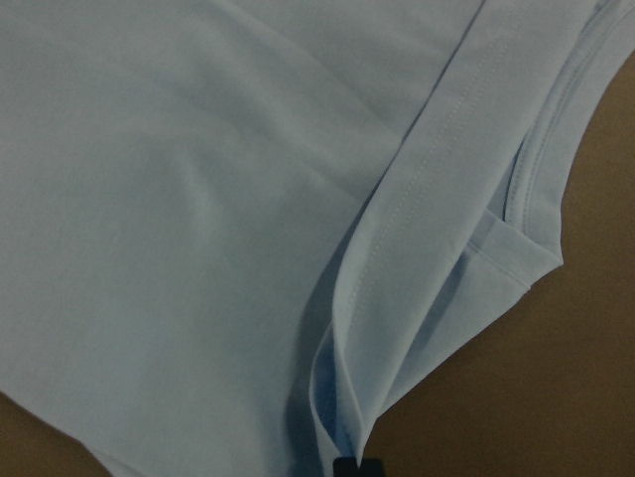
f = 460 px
How far do you reckon the surface at [251, 288] is from the surface at [372, 182]? Measure in centimetres. Digits only.
7.0
From where this photo was taken, how far away is the surface at [178, 195]? Measure in centimetres. Digits only.
20.1
What's the camera depth reading for the surface at [486, 389]? Measure in centimetres. Digits only.
18.8
I need to know: is the surface at [251, 288] over 8 cm from the camera? Yes or no?
Yes.
Report the point-to-point distance between the surface at [178, 195] and the surface at [486, 389]. Measure in centimetres. Digits only.
15.4
